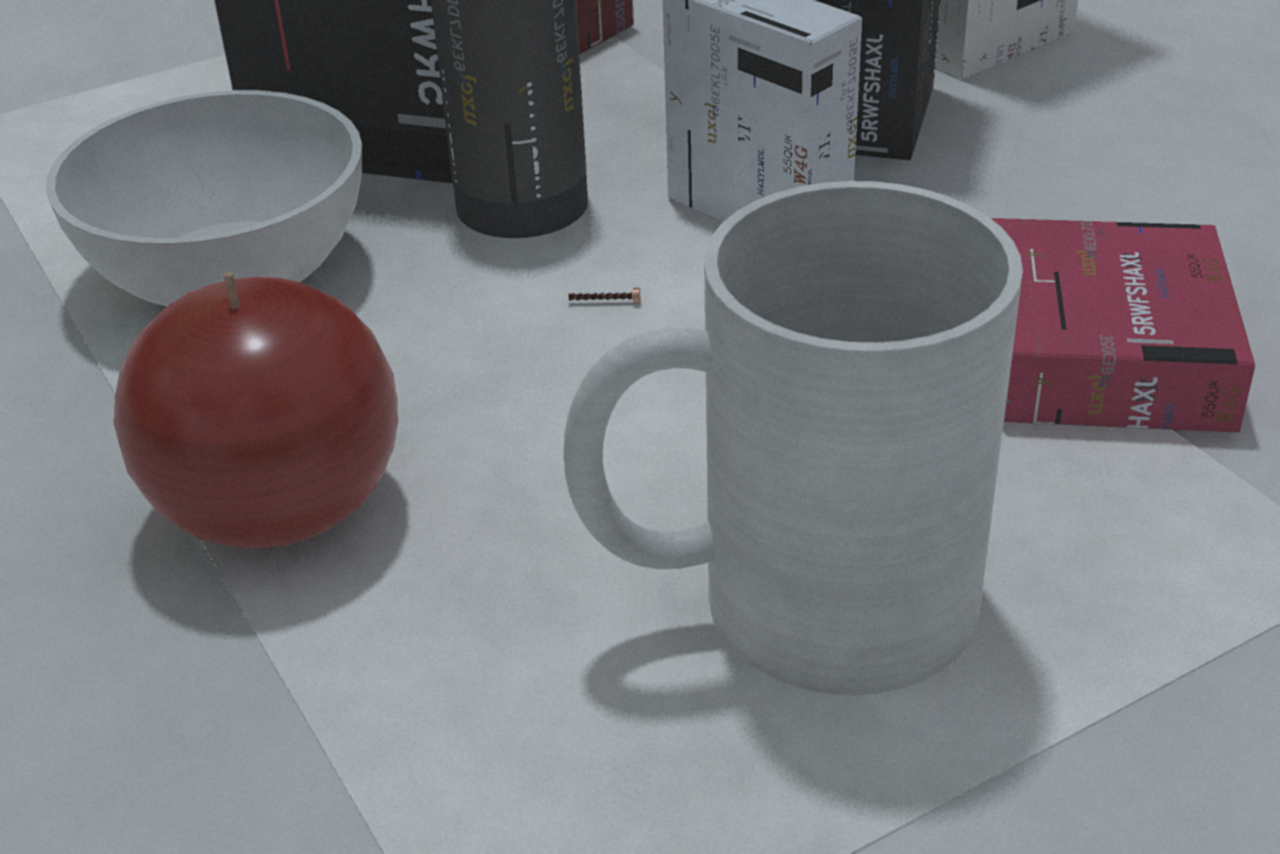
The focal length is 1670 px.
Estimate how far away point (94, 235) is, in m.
0.535
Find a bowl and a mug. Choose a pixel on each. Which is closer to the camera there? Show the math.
Bowl: at (208, 191), depth ~ 61.8 cm
Mug: at (832, 431), depth ~ 37.6 cm
Compare the depths: 37.6 < 61.8
Closer: mug
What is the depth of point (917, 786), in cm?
40.3
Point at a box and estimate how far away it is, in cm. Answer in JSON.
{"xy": [1126, 327], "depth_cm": 50.6}
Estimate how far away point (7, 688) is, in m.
0.441
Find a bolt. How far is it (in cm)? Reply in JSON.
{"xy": [606, 296], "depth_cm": 57.2}
